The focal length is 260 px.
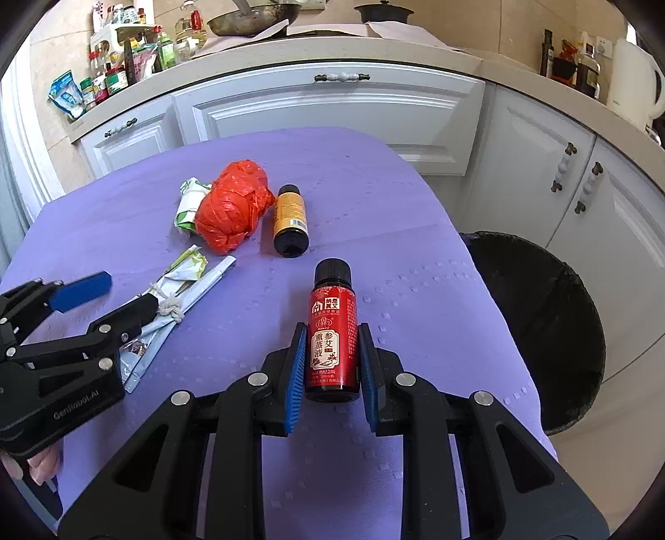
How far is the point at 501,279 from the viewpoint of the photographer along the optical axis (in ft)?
1.062

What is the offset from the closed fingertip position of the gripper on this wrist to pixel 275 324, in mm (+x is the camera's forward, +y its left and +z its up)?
(7, 33, 6)

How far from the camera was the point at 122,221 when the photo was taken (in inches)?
8.64

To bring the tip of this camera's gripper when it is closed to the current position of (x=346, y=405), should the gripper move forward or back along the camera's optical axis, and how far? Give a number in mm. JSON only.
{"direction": "back", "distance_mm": 24}

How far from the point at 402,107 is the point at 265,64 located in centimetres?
33.4

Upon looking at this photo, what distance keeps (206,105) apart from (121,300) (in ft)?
1.639

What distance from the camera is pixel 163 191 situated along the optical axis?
0.828 ft

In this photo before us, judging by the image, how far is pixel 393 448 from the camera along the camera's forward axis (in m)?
0.090

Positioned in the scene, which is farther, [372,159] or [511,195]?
[511,195]

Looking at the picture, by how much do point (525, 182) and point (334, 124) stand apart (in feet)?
1.570

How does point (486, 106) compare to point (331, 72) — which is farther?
point (486, 106)

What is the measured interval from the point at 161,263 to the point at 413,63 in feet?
2.118

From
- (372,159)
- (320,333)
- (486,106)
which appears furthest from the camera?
(486,106)

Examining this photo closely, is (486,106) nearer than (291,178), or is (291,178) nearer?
(291,178)

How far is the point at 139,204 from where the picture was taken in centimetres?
23.8

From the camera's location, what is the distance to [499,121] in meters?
0.484

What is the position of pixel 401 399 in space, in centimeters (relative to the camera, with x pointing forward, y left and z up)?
(7.2, -2.2, -4.2)

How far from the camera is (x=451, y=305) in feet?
0.452

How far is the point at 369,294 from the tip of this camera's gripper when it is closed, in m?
0.034

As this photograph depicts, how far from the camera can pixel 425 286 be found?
0.148 m

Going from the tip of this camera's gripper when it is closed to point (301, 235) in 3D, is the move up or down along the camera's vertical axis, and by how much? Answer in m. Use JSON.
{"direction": "up", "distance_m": 0.057}

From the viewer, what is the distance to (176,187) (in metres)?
0.256

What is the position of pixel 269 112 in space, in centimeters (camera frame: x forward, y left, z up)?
(48.1, 14.0, 34.5)

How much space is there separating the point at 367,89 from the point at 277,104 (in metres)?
0.205

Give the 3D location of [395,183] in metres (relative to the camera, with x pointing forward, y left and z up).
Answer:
(0.231, -0.060, 0.081)

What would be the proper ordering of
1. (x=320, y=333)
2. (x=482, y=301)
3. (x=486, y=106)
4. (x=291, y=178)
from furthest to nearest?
(x=486, y=106), (x=291, y=178), (x=482, y=301), (x=320, y=333)

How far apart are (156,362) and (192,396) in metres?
0.080
